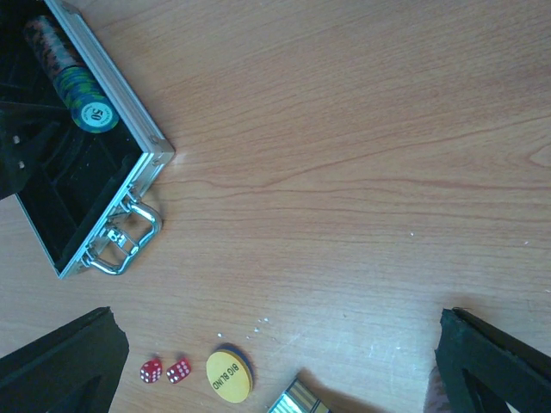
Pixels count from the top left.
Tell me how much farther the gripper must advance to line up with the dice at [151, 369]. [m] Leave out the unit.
0.16

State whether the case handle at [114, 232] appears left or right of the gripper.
left

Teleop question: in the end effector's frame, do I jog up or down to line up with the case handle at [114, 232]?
down

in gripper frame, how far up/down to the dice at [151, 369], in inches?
down: 9

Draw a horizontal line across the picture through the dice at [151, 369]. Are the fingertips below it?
no

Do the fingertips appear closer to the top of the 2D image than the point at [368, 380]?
yes

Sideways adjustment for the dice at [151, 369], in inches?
left: 5

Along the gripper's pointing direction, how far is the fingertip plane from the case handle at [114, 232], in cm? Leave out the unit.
21

